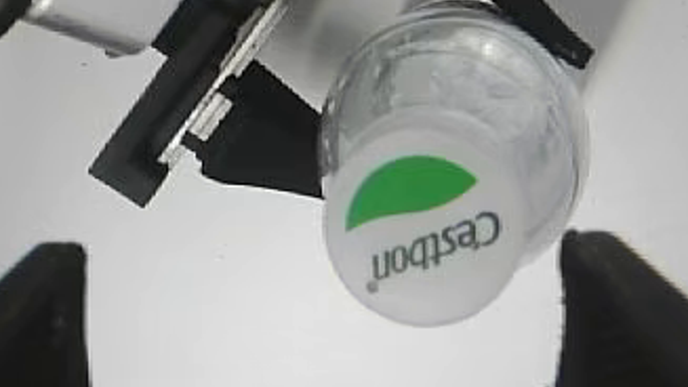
(1) From the gripper, is the bottle toward the right or left edge of the image?
Solution: right
(2) On screen, relative to the bottle, is the white cap @ (x=423, y=207) up or down?
Solution: down
(3) Is the gripper horizontally offset to the right of the white cap @ (x=423, y=207)?
Solution: no
